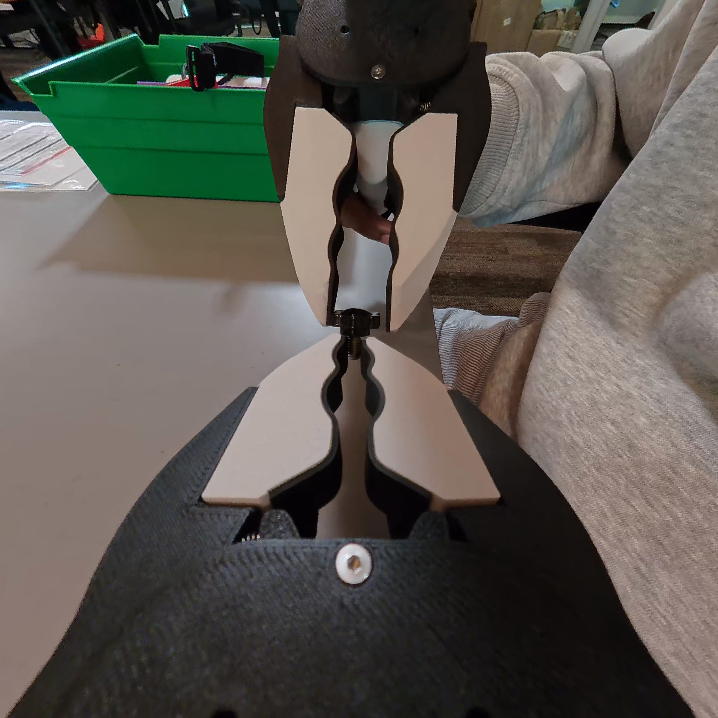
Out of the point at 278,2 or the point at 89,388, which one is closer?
the point at 89,388

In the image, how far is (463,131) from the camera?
0.124 m

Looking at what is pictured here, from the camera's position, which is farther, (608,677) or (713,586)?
(713,586)

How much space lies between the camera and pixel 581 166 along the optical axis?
0.842 ft

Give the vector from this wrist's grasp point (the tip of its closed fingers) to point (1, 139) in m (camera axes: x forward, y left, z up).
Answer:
(0.295, 0.520, 0.311)

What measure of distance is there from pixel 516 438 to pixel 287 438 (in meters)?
0.191

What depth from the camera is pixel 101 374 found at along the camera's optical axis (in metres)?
0.210

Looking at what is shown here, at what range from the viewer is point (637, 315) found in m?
0.175

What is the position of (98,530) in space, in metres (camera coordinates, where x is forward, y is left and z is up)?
(0.156, 0.135, -0.089)

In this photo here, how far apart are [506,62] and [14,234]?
467 mm

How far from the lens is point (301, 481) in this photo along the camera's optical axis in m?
0.067

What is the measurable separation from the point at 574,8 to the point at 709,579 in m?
4.780

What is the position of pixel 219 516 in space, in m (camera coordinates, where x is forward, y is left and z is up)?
(0.061, 0.028, -0.032)

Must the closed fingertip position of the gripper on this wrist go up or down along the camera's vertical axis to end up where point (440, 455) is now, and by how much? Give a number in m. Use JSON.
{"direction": "down", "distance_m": 0.033}

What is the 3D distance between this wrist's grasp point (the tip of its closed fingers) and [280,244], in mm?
204

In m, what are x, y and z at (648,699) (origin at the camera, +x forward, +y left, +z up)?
(0.040, -0.038, -0.045)

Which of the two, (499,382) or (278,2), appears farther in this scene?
(278,2)

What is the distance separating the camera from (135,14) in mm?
2718

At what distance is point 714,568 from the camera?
11.6 cm

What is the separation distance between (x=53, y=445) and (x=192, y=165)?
28.6cm

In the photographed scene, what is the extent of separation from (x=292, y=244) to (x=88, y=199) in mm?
381

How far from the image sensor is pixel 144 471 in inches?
6.81

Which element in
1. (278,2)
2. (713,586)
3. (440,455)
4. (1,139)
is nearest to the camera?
(440,455)

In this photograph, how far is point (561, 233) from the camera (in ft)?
5.230

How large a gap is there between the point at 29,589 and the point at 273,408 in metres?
0.169

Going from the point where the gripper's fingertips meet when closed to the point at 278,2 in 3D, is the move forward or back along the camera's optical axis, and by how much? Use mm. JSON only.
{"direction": "forward", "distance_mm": 992}

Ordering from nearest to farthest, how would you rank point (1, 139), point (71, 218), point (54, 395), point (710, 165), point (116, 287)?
1. point (710, 165)
2. point (54, 395)
3. point (116, 287)
4. point (71, 218)
5. point (1, 139)
